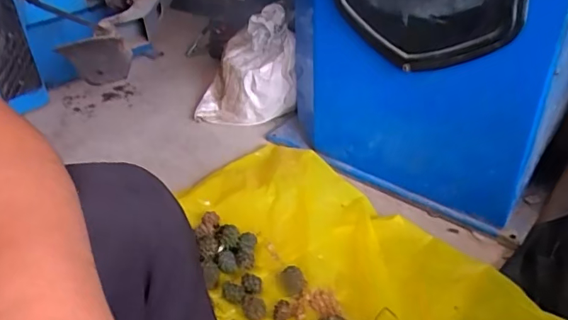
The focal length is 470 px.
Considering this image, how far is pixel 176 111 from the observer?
150.7cm

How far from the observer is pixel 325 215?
1014 millimetres

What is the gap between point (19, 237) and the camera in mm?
202

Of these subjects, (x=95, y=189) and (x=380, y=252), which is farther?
(x=380, y=252)

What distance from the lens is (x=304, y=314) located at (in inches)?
33.16

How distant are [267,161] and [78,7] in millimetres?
907

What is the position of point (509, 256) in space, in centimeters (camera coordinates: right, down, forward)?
(43.6, 18.7, 95.3)

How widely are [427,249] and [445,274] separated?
0.070 meters

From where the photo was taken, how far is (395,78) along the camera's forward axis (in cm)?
97.7

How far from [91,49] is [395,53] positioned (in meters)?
0.766

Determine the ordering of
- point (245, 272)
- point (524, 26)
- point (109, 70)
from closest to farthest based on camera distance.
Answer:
point (524, 26), point (245, 272), point (109, 70)

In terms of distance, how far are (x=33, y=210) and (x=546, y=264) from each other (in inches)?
38.31

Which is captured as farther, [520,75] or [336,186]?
[336,186]

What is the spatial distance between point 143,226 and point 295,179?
0.775 metres

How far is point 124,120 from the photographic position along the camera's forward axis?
4.876 feet

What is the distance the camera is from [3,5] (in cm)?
124.9

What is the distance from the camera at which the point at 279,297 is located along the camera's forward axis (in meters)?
0.854

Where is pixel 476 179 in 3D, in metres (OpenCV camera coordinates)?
(0.394, 0.040, 0.997)

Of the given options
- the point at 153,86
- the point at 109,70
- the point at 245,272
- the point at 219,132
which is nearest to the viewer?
the point at 245,272

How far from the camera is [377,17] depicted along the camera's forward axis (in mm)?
906

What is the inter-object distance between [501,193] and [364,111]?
345 millimetres

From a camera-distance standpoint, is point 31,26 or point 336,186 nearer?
point 336,186

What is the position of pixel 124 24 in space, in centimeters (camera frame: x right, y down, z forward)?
(-43.4, -37.0, 123.3)
